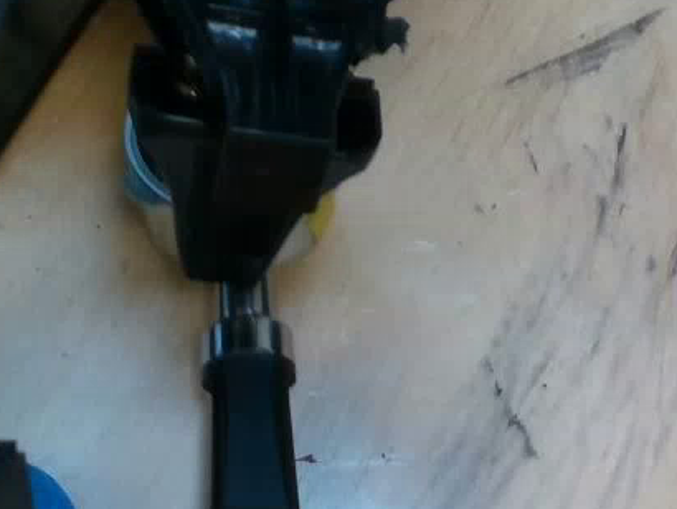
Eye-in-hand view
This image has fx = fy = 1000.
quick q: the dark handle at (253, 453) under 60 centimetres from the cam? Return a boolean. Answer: true
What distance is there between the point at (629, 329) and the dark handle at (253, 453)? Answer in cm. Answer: 12.6 centimetres
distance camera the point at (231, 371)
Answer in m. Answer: 0.265 metres
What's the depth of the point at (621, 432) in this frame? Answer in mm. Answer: 293 millimetres
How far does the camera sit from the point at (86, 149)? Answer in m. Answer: 0.318 metres
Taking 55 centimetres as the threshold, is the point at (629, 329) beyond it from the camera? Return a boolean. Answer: false
